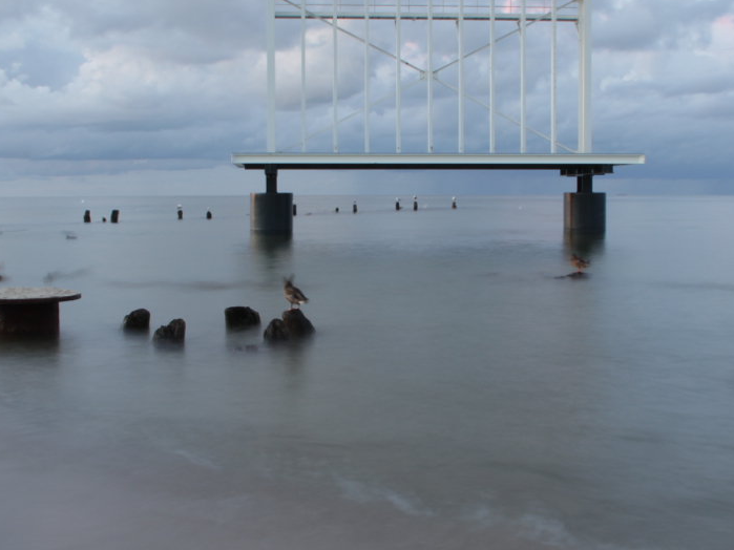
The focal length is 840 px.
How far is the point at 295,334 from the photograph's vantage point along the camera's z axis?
44.3ft

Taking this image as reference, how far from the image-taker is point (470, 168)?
1428 inches

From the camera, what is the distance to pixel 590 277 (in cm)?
2606

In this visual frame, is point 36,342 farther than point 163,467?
Yes

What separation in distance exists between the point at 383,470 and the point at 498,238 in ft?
138

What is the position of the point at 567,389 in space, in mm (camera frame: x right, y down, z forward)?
(2498, 1440, 10707)

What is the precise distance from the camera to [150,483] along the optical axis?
21.4ft

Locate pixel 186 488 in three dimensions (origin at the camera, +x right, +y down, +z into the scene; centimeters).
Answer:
(-139, 164, 641)

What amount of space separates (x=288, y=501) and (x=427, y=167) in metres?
30.5

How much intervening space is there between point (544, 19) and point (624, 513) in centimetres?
3604

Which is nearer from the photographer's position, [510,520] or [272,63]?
[510,520]

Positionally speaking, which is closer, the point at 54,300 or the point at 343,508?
the point at 343,508

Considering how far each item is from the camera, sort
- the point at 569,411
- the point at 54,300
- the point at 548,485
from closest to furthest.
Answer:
the point at 548,485 → the point at 569,411 → the point at 54,300

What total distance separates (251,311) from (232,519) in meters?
8.72

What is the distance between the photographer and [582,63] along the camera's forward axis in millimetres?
38916

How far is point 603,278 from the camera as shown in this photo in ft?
85.1

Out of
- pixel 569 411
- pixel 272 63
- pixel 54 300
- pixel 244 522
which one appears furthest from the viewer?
pixel 272 63

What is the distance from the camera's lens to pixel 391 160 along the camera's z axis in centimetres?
3544

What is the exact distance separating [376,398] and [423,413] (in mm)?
817

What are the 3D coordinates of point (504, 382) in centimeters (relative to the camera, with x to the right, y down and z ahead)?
(178, 140, 1108)

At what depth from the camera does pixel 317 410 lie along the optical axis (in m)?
9.08

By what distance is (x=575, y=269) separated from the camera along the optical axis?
28.2 m

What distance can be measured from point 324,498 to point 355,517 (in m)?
0.49
